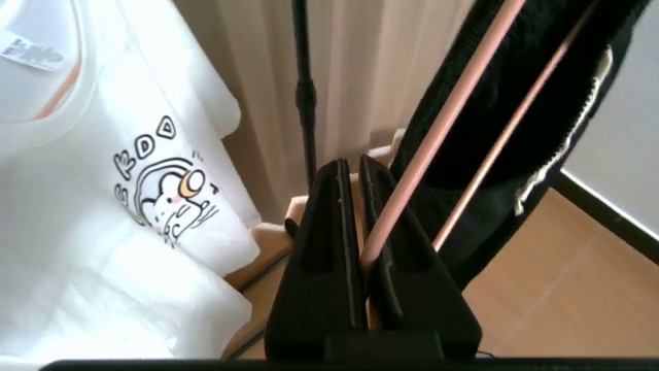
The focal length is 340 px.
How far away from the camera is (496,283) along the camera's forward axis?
46.56 inches

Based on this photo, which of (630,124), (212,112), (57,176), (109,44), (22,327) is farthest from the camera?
(630,124)

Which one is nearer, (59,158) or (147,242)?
(59,158)

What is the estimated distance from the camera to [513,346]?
106.9 centimetres

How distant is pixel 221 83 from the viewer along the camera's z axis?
1.932ft

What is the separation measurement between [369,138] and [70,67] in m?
0.984

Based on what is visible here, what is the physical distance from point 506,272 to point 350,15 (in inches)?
39.90

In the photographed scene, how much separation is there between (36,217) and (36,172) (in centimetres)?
3.8

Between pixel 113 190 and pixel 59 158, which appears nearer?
pixel 59 158

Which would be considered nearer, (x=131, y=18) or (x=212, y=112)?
(x=131, y=18)

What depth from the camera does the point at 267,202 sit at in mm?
1111

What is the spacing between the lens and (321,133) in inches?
40.27

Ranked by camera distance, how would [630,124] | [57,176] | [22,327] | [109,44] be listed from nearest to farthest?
1. [22,327]
2. [57,176]
3. [109,44]
4. [630,124]

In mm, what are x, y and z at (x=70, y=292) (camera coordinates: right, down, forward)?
(-235, 98, 304)

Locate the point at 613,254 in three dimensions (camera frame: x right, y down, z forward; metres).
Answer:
(1.070, 0.257, 1.242)

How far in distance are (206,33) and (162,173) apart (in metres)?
0.246

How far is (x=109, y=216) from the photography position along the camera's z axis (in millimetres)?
358

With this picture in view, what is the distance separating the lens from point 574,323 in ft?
3.635

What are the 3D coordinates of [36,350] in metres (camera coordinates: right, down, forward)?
(-0.231, 0.132, 0.264)

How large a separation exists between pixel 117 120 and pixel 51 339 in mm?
229

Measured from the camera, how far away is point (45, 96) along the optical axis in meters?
0.286

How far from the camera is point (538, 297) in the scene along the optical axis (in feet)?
3.791

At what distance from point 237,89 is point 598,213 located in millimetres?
1417
